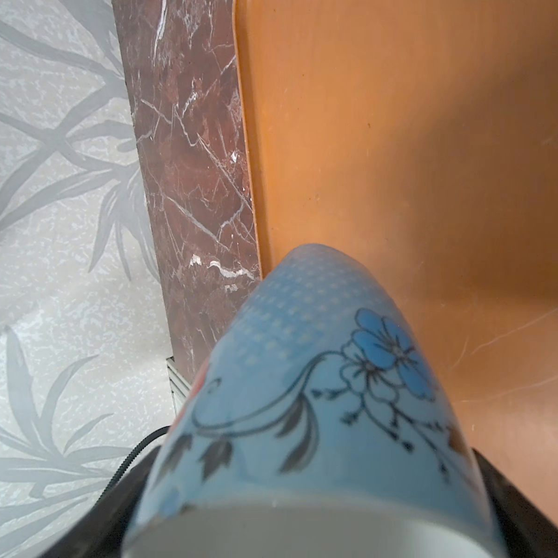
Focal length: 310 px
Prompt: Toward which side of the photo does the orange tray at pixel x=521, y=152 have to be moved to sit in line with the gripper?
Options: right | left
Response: left

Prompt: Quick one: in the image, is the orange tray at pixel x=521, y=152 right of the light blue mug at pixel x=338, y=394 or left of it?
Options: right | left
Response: right

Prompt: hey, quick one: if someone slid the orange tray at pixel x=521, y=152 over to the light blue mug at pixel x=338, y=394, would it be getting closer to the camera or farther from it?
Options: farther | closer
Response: closer

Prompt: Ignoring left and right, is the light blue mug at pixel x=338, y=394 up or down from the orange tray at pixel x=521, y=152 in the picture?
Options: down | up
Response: down

